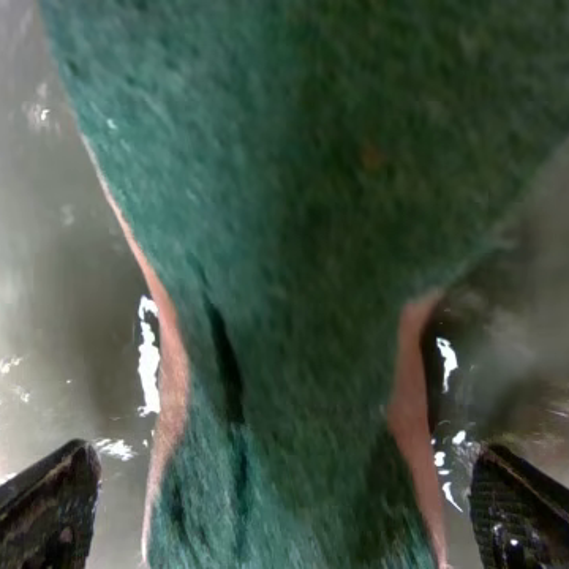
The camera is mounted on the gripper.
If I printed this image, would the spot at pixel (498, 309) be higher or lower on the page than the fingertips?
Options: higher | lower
higher
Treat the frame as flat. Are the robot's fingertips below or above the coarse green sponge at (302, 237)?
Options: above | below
below
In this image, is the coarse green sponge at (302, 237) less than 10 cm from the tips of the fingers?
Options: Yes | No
Yes
